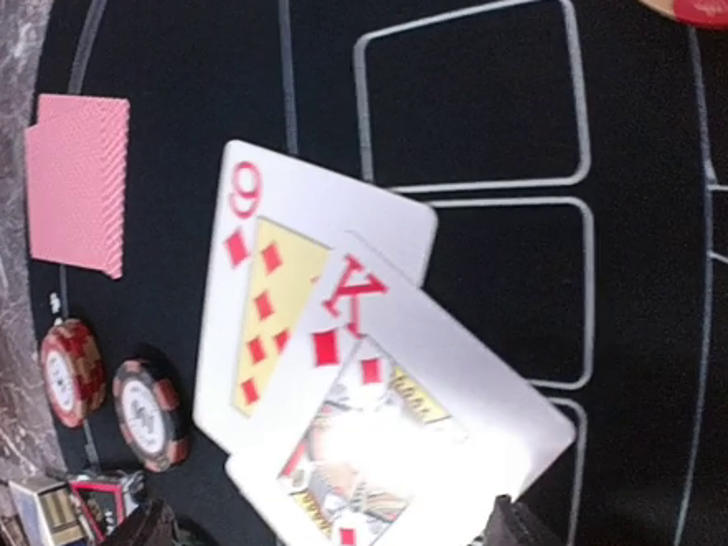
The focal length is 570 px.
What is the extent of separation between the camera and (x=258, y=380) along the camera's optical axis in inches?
5.72

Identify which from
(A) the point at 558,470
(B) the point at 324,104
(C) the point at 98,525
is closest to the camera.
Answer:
(A) the point at 558,470

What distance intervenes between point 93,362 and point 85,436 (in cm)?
5.5

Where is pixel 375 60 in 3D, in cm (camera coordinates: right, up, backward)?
(0.3, 4.3, -10.9)

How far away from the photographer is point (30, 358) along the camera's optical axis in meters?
0.28

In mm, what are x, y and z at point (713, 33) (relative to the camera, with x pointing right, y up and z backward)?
(54, 36, -70)

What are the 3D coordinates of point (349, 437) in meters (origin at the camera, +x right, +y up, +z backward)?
(-0.003, -0.038, -0.128)

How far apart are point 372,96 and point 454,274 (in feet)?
0.13

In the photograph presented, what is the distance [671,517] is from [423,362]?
0.06m

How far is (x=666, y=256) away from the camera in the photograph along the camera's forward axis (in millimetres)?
81

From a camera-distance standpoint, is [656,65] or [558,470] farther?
[558,470]

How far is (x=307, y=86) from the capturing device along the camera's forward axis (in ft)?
0.40

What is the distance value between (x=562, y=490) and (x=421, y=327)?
1.67 inches

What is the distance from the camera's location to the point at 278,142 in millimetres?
129

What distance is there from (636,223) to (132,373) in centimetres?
15.8

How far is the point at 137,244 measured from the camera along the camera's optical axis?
0.18m

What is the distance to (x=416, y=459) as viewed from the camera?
0.384 ft

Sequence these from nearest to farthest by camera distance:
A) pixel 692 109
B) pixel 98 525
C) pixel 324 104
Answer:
pixel 692 109, pixel 324 104, pixel 98 525

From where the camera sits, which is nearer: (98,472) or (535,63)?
(535,63)

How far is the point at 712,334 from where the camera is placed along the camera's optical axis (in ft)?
0.25

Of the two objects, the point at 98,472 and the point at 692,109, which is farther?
the point at 98,472

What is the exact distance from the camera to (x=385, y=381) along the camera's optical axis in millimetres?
119

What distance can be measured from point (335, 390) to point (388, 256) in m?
0.04
